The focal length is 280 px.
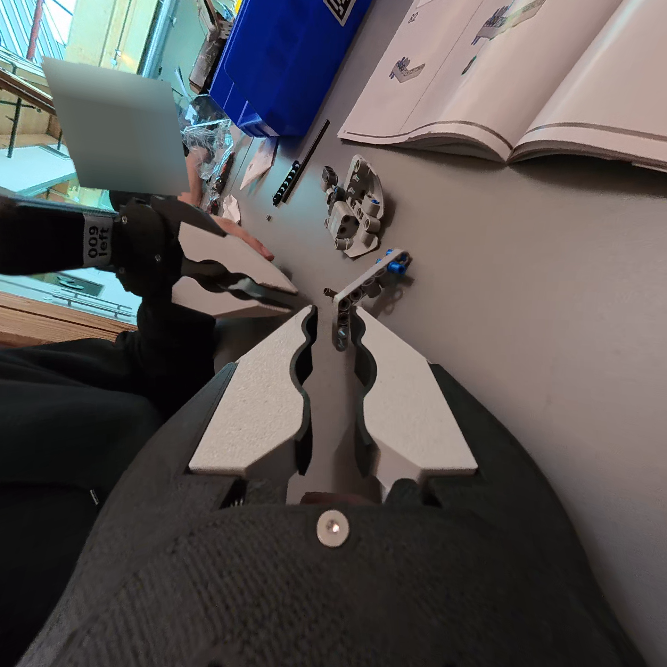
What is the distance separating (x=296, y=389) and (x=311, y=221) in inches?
8.61

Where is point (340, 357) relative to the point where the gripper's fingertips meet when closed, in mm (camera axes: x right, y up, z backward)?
(5, -30, -21)

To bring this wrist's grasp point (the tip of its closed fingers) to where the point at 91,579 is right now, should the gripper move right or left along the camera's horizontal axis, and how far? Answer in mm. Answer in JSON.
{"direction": "left", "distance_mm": 40}

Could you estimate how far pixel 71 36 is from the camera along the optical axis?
4.20m

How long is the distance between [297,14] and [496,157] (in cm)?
31.1

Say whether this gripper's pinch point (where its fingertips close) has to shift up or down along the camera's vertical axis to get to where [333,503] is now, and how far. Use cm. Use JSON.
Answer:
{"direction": "down", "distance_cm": 4.7}

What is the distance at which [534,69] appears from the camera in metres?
0.11

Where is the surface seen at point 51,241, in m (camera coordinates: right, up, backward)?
(-0.179, 0.058, -0.178)

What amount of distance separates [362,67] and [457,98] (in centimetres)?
20.7

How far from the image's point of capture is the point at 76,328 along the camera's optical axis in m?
0.71

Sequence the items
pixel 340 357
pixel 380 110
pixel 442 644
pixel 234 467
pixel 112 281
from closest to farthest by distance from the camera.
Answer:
1. pixel 442 644
2. pixel 234 467
3. pixel 340 357
4. pixel 380 110
5. pixel 112 281

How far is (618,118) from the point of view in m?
0.08

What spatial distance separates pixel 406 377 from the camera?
8.8 centimetres

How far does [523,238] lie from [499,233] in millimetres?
11

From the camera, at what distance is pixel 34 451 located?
22.3 cm

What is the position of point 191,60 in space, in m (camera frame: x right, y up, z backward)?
(-2.043, 3.933, -4.038)

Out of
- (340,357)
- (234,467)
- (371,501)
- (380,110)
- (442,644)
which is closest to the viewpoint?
(442,644)

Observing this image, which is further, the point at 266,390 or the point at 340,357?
the point at 340,357

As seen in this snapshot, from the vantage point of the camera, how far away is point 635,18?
85 mm

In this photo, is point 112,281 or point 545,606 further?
point 112,281

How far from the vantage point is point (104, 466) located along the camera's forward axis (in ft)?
0.79

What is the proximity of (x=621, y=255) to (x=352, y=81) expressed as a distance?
312 mm

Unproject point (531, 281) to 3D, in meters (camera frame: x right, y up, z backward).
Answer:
(0.073, 0.019, -0.103)

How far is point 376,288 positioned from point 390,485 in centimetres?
10.2

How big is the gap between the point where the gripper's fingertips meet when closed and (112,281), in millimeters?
5238

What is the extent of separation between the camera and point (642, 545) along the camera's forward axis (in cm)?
6.7

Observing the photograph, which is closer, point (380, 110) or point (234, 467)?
point (234, 467)
